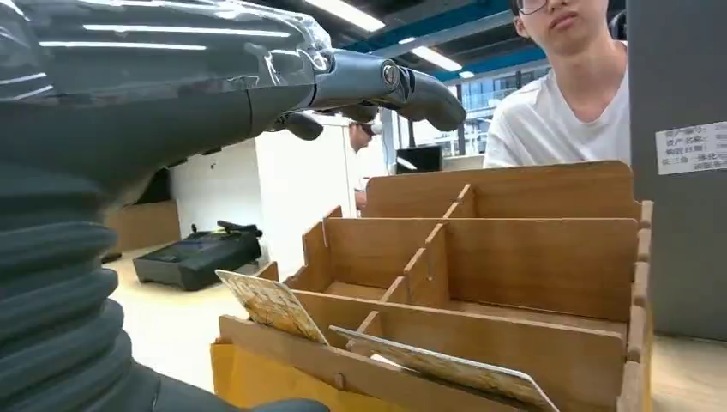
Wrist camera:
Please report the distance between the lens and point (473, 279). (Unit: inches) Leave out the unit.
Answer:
8.8
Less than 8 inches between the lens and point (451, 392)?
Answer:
yes
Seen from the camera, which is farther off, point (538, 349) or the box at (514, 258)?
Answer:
box at (514, 258)
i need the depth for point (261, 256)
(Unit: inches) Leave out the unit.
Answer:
23.6
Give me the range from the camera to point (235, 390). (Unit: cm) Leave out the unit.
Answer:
20.1
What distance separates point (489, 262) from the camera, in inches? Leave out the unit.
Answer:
8.5
